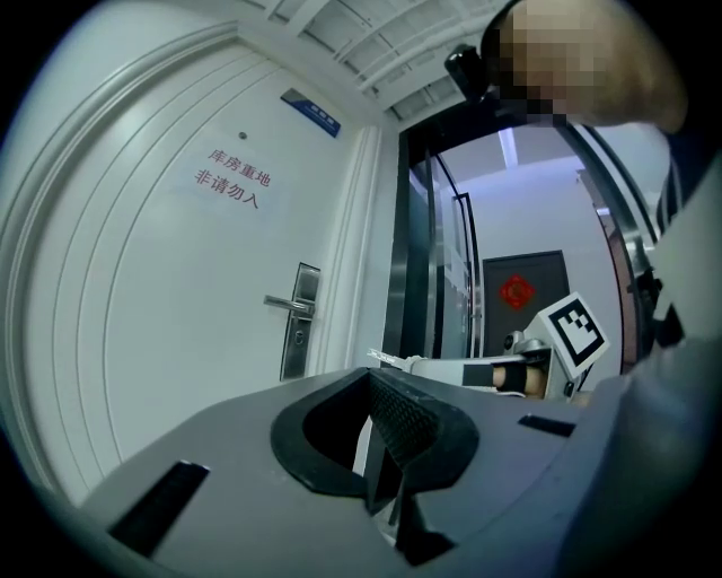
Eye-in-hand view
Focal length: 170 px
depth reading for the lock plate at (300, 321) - 17.9 inches
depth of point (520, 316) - 108.5 inches
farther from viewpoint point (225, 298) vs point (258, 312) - Point (258, 312)
